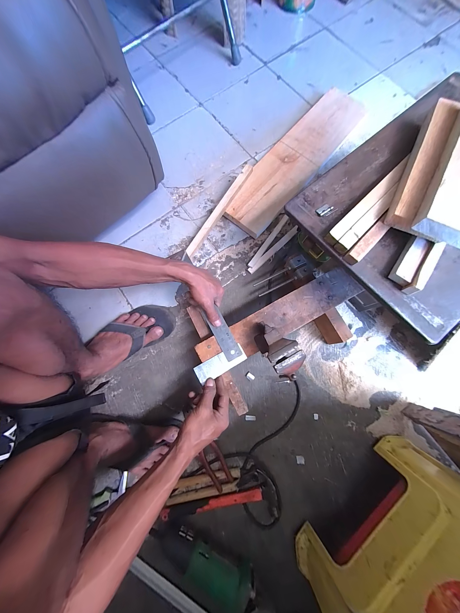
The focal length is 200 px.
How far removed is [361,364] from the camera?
52.3 centimetres

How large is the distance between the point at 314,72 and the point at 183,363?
3.638 feet

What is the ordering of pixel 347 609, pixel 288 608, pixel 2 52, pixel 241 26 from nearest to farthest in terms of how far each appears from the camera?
pixel 2 52 → pixel 347 609 → pixel 288 608 → pixel 241 26

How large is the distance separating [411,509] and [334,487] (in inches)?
6.57

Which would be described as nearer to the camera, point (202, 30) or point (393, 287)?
point (393, 287)

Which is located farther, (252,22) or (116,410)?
(252,22)

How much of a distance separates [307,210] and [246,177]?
30.5 cm

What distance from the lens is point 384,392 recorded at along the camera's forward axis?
50.9cm

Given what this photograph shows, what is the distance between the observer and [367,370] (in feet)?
1.702

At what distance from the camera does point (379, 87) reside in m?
0.705

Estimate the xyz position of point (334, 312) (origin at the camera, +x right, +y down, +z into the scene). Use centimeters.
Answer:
(25.5, 1.5, 48.1)

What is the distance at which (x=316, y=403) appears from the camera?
0.509 meters

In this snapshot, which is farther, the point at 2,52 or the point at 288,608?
the point at 288,608

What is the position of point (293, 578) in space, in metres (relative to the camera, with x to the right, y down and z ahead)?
(0.138, 0.592, 0.427)

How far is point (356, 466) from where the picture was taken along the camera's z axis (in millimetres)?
479

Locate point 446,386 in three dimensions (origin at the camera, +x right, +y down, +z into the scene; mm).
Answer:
(546, 203, 495)

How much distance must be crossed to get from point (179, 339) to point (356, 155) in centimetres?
57.8

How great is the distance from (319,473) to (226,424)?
299 millimetres

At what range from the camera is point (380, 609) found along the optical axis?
28.1 cm

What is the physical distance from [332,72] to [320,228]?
80.6 centimetres

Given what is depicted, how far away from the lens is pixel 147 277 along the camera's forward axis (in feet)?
1.217

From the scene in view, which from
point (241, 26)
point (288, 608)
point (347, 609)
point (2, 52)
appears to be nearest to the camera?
point (2, 52)

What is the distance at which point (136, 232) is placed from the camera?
0.607 metres
